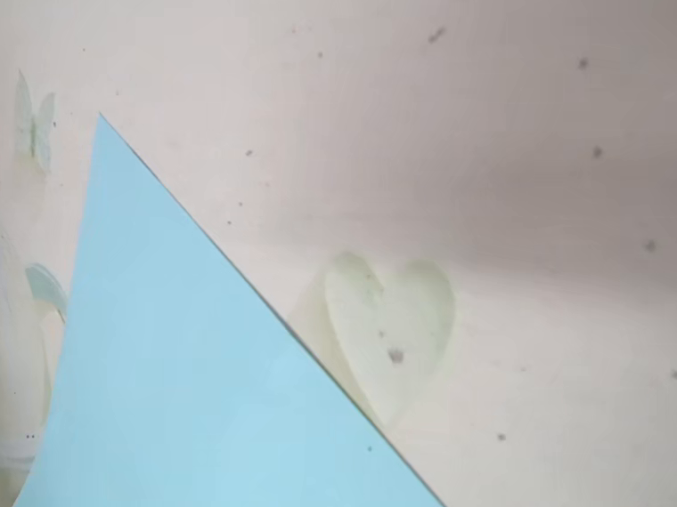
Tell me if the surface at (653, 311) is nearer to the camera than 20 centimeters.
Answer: Yes.
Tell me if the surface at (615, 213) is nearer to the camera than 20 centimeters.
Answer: Yes.
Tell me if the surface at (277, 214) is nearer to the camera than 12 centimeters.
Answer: No.
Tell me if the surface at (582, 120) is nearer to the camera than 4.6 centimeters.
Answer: No.
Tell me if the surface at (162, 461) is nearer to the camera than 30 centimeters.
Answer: Yes.
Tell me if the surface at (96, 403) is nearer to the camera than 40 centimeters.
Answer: Yes.
